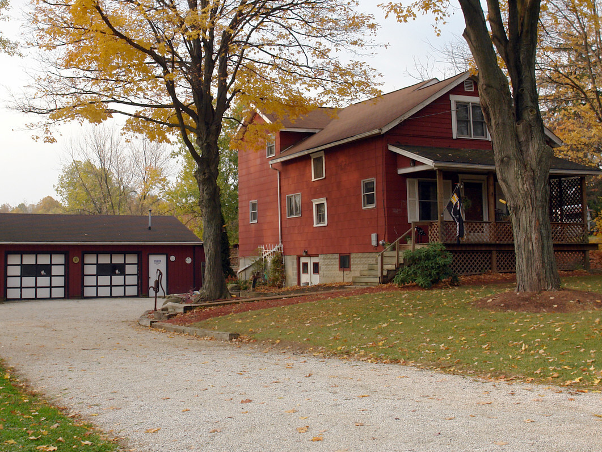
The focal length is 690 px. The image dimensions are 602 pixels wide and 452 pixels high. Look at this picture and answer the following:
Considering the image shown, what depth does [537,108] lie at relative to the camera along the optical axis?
13.6 m

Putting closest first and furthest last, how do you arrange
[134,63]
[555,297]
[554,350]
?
[554,350], [555,297], [134,63]

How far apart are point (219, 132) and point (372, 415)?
1441 centimetres

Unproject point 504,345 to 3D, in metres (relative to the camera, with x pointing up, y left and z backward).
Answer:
(-1.70, -2.92, -10.25)

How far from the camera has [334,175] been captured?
83.8 ft

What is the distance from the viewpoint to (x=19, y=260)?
3092cm

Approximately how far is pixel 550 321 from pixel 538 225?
2687 mm

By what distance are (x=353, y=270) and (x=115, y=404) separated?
17235mm

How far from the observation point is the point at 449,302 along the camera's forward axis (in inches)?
584

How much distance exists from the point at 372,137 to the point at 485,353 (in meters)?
14.4

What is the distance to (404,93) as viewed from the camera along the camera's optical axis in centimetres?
2647

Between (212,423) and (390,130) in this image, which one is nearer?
(212,423)

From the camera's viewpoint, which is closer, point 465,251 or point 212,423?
point 212,423

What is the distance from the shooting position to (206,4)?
18.7 m

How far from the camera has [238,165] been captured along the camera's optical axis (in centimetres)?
3321

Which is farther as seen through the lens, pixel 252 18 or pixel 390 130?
pixel 390 130

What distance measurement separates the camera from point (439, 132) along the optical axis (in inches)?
958

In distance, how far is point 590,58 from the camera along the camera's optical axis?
87.2 ft

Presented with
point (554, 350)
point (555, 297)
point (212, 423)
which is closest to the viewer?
point (212, 423)

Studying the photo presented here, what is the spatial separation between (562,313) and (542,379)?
4215mm

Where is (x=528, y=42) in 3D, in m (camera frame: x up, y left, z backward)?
(3.65, -4.50, -13.70)

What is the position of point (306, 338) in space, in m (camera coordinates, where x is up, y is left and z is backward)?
(-1.99, -0.08, -12.50)

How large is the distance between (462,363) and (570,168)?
16495 mm
